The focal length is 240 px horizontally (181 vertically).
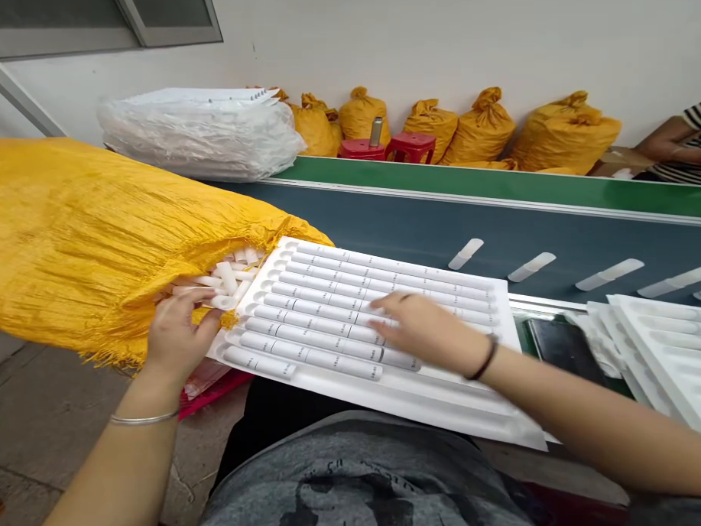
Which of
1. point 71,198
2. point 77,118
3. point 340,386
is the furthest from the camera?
point 77,118

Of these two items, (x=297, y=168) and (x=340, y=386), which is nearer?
(x=340, y=386)

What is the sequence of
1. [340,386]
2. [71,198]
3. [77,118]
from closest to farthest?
[340,386] < [71,198] < [77,118]

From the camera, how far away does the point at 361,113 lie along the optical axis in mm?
1866

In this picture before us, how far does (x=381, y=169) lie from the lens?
34.81 inches

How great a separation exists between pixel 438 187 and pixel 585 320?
661 mm

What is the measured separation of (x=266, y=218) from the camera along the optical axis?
1.575 ft

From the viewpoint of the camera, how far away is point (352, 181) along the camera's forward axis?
88.0 centimetres

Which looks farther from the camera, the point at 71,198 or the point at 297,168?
the point at 297,168

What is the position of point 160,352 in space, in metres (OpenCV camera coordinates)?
(-0.202, 0.126, 0.230)

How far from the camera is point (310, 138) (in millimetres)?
1742

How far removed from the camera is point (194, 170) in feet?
2.25

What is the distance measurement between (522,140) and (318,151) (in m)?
1.55

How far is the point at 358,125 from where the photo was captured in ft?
6.38

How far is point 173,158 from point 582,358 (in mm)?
1094

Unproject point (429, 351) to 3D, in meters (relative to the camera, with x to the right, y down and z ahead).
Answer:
(0.071, 0.107, 0.228)

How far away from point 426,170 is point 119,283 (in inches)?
38.02

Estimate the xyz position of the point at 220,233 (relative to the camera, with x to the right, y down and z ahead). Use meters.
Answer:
(-0.267, -0.079, 0.462)

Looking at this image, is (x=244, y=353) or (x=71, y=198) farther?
(x=71, y=198)

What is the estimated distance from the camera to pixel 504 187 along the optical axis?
0.89 m

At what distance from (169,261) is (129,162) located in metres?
0.38

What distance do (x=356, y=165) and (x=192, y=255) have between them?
2.365 ft

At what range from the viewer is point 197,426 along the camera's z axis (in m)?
0.79
